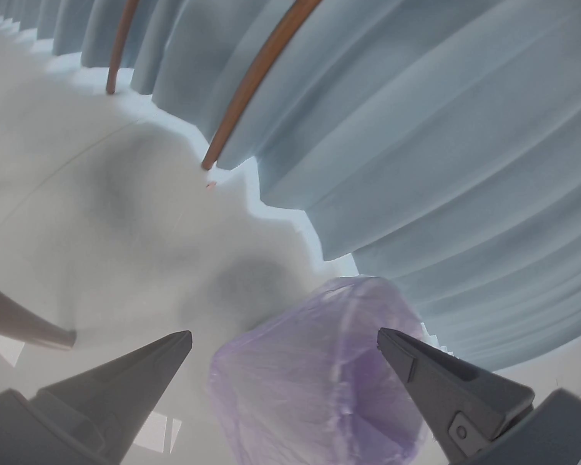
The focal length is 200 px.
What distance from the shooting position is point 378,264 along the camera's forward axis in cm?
51.3

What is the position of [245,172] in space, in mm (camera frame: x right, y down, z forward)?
(-119, -161, 513)

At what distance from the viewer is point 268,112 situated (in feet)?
1.138

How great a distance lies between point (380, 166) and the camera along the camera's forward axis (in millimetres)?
371

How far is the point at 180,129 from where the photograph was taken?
43.0cm

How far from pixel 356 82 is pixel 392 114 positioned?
0.084 meters

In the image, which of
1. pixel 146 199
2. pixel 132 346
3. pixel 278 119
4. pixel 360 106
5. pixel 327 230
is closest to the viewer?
pixel 132 346

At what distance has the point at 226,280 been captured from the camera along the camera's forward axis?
1.158 feet

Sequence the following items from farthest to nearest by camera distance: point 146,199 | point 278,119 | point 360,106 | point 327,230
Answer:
point 327,230 > point 278,119 > point 146,199 > point 360,106

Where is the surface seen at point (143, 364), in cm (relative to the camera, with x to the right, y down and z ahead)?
(-5.2, 4.7, 5.1)

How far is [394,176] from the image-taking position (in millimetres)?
354

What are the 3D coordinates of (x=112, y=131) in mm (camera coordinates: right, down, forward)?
(-374, -217, 298)

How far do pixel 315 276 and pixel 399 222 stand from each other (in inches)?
10.15

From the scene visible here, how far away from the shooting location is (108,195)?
10.27 inches

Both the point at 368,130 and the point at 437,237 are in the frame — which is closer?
the point at 368,130

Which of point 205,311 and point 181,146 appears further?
point 181,146

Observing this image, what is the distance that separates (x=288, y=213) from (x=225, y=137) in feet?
0.865

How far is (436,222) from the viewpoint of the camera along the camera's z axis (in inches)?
16.09

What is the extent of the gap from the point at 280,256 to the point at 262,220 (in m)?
0.099

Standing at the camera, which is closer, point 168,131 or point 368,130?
point 368,130

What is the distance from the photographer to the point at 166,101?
0.351 metres

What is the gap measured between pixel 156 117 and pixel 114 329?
475mm

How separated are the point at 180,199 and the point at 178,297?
0.630 feet
